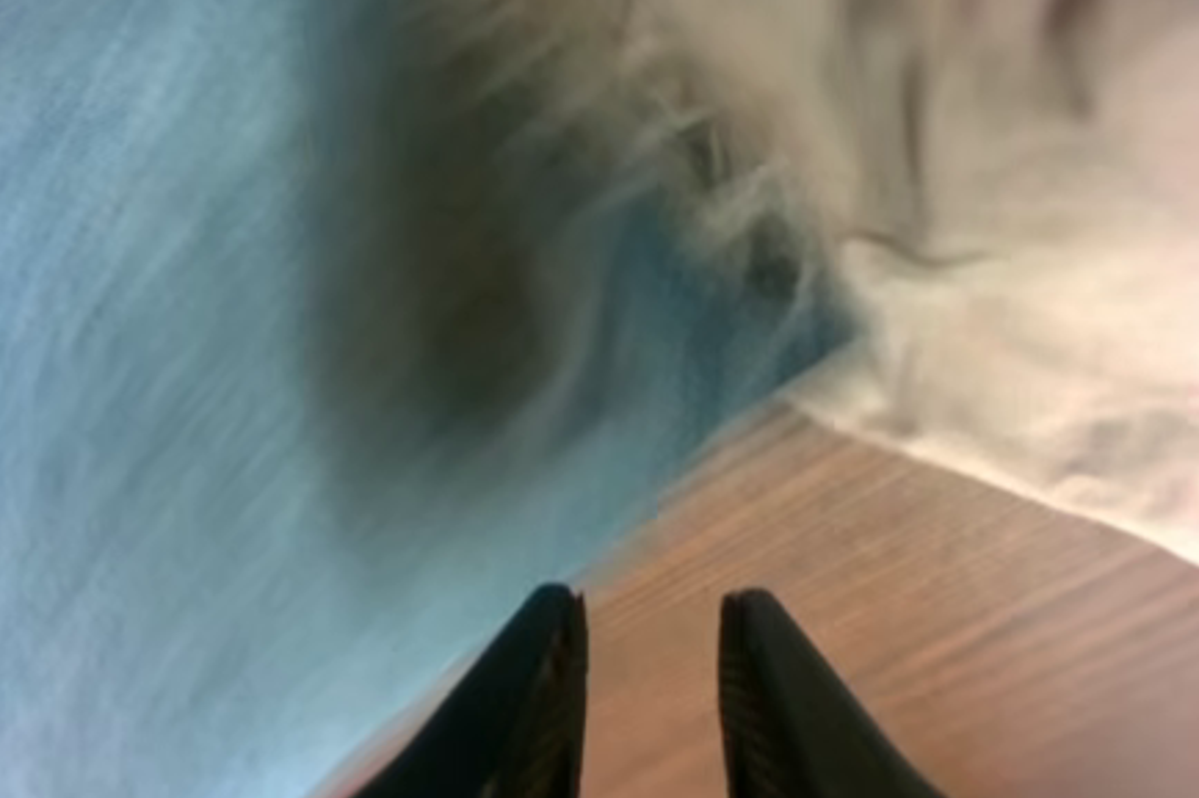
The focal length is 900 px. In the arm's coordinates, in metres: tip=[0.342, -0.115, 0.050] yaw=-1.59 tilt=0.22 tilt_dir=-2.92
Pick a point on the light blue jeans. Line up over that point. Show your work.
Light blue jeans: at (189, 479)
Spot straight below the gripper: (633, 327)
Error right in the image ≈ -0.077 m
Error up in the image ≈ -0.032 m
Image right, in the arm's axes = (cos(yaw), sin(yaw)) = (cos(-1.59), sin(-1.59)) = (-0.019, -1.000)
Image up, in the arm's axes = (-sin(yaw), cos(yaw)) = (1.000, -0.019)
Move = error right × image right + error up × image up = -0.077 × (-0.019, -1.000) + (-0.032) × (1.000, -0.019) = (-0.031, 0.078) m
Target = tip + move = (0.342, -0.115) + (-0.031, 0.078) = (0.311, -0.037) m
Distance to move = √((-0.031)² + 0.078²) = 0.084 m
Lined up to begin with (within 0.02 m)? 0.084 ≥ 0.02, so no
